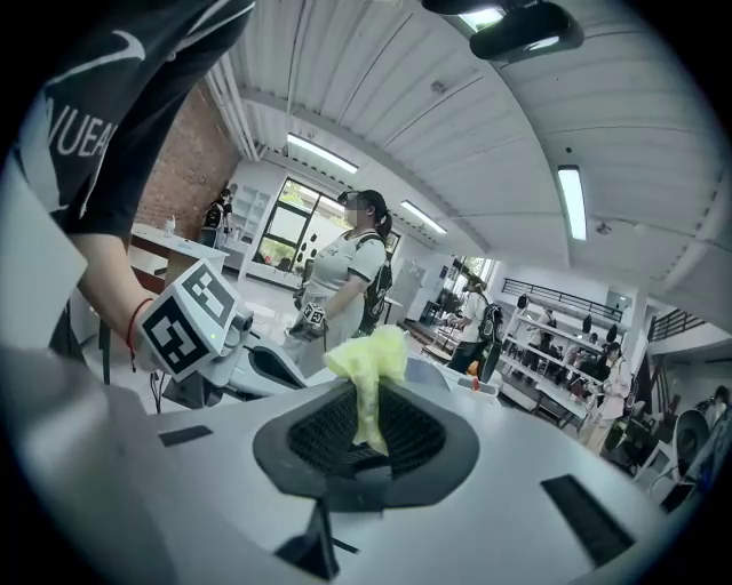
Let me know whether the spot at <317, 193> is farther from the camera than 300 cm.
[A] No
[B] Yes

B

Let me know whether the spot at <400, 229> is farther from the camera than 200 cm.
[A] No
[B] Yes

B

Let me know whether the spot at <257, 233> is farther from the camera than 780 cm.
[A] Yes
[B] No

B

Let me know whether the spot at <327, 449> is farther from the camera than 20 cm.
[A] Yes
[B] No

B

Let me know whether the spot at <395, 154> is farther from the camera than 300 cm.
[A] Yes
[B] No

B

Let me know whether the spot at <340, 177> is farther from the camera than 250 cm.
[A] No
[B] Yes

B

